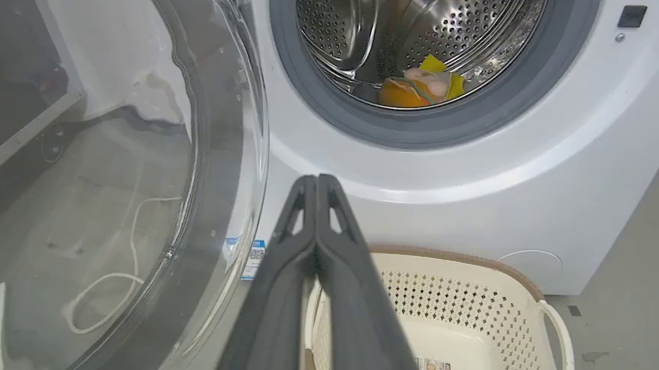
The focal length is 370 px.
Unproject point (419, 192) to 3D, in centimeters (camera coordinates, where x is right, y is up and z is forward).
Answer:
(12.6, -1.1, 52.6)

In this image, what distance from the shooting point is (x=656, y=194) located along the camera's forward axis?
2.744 feet

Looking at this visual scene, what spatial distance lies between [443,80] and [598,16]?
0.309 m

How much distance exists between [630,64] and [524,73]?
107 mm

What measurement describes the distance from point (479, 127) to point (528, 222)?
0.564 feet

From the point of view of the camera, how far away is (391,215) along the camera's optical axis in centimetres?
54.3

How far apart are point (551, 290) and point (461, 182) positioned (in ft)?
0.938

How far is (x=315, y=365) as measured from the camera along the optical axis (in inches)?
17.43

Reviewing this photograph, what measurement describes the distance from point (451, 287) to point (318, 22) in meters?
0.552

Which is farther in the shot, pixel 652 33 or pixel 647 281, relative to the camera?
pixel 647 281

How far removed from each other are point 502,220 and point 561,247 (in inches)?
4.43

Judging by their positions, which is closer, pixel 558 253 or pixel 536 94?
pixel 536 94

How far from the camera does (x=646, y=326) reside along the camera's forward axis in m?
0.613

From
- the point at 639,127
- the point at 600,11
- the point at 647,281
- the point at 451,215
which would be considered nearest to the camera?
the point at 600,11

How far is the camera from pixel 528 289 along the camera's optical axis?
50.8 cm

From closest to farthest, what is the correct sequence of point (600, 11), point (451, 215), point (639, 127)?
point (600, 11) < point (639, 127) < point (451, 215)

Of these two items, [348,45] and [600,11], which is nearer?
[600,11]

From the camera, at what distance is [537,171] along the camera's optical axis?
0.474 m

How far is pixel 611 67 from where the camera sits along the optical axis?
39.6 centimetres

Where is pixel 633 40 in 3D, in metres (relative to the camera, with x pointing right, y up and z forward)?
(0.322, 0.153, 0.375)

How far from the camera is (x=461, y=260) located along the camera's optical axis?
552 mm

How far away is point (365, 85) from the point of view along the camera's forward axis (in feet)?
2.455

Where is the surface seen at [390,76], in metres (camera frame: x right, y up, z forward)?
(0.130, 0.237, 0.790)
